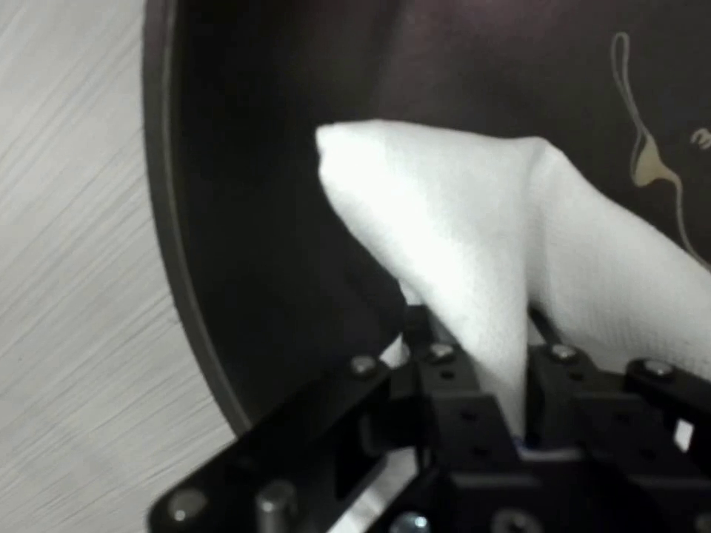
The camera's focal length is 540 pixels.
direct distance the point at (x=424, y=249)–the point at (x=569, y=189) (centimetres):
4
the point at (x=34, y=343) distance to camera (centimetres):
23
the point at (x=398, y=203) distance from viewpoint (centimetres):
13
